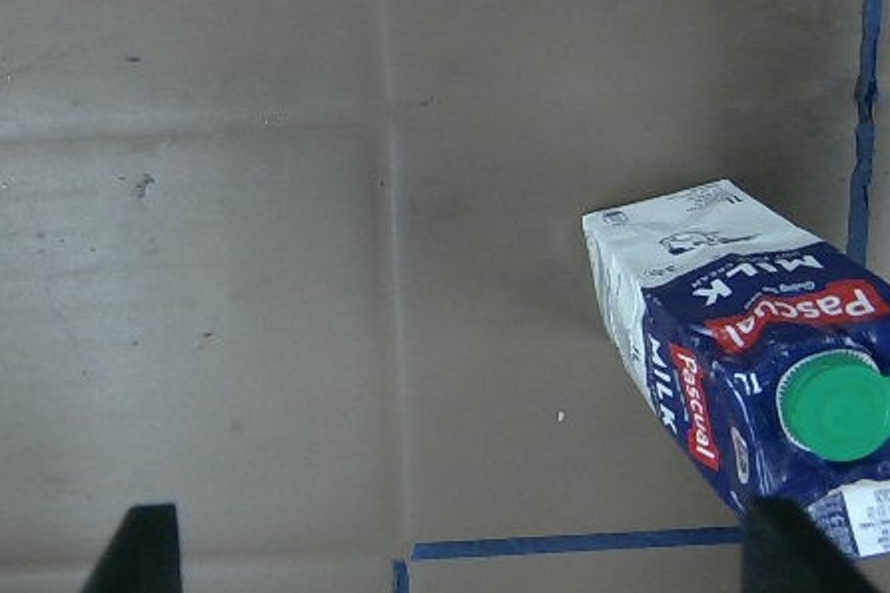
(1) What is the projected distance from the fingertips to the green cap at [843, 408] along the approach direction?
Solution: 11.5 cm
(2) Lateral shift needed to align the end effector with the green cap at [843, 408]?
Solution: 12.4 cm right
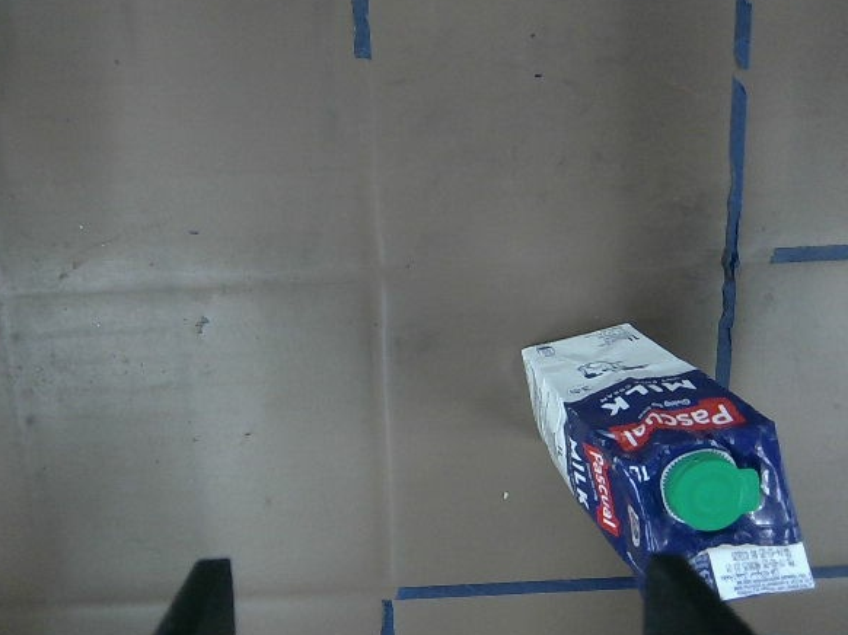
(3) What is the projected distance from the fingertips to the green cap at [707, 491] along the approach direction?
Solution: 11.4 cm
(4) Lateral shift needed to align the end effector with the green cap at [707, 491]?
Solution: 11.9 cm right
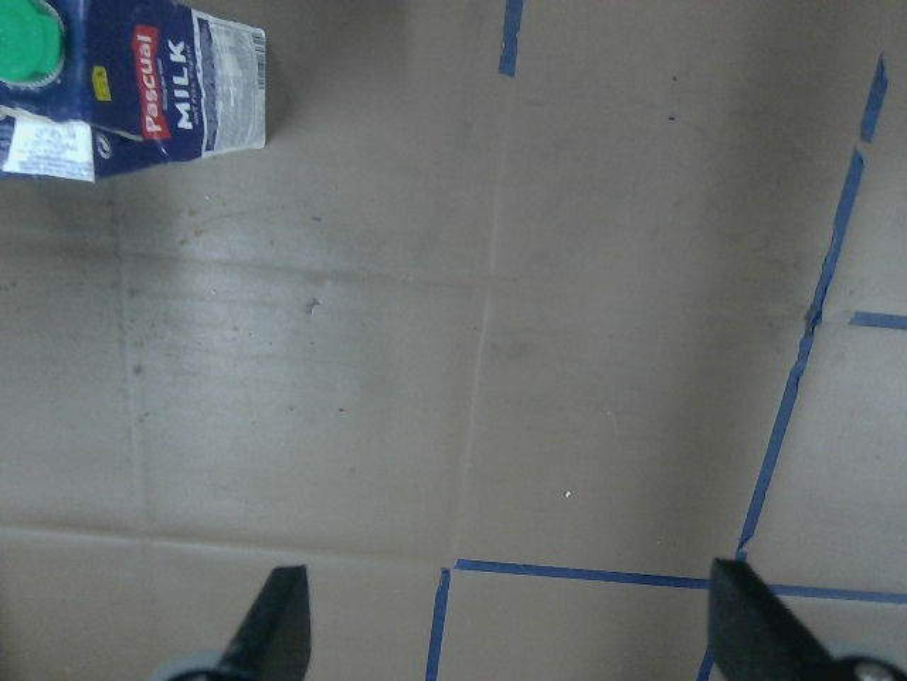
(5) What is the projected distance from the fingertips to the green cap at [30, 29] along the approach direction?
Solution: 8.7 cm
(6) Lateral shift needed to align the end effector with the green cap at [30, 29]?
Solution: 16.2 cm left
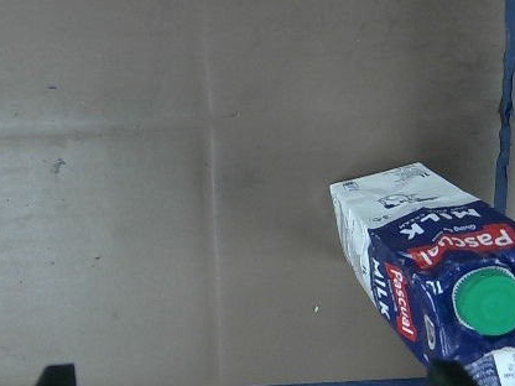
(7) What is the projected distance from the fingertips to the green cap at [493, 303] along the approach direction?
Solution: 11.6 cm
(8) Lateral shift needed to align the end effector with the green cap at [493, 303]?
Solution: 12.6 cm right
